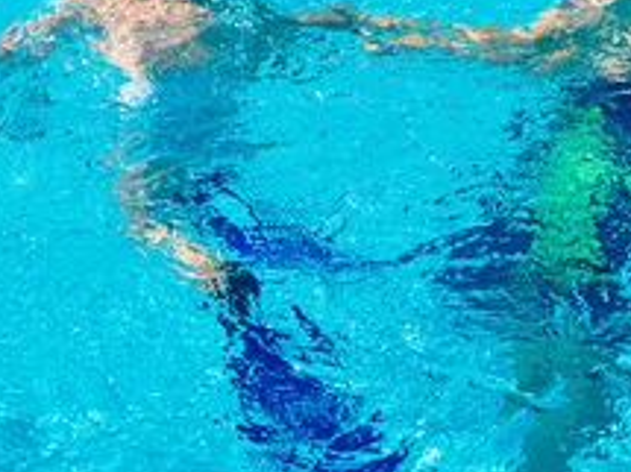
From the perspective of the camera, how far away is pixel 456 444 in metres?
3.64

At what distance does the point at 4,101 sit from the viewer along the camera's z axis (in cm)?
454

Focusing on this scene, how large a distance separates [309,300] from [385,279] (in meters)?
0.20

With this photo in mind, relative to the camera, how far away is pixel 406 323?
3883 mm

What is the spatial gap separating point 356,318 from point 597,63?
2.86 feet

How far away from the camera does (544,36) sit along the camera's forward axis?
13.4ft

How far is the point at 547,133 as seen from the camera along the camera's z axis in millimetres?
4109

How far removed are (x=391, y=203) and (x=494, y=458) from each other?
869mm

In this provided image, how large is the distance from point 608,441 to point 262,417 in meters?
0.74

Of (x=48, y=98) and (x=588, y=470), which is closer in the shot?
(x=588, y=470)

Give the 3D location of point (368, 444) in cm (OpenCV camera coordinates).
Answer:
(11, 44, 361)

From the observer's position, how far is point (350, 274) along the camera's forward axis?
4.03 m

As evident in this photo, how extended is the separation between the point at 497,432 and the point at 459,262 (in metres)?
0.49

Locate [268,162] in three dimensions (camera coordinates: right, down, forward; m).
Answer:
(-0.12, -0.19, 4.32)

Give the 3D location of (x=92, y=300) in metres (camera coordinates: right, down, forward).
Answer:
(-0.52, 0.15, 3.98)

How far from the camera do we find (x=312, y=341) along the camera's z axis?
3832 mm

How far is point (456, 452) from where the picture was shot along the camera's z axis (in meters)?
3.62

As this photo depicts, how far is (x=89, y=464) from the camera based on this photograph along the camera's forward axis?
365 cm

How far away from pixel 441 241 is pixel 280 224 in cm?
40

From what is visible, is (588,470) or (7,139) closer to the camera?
(588,470)
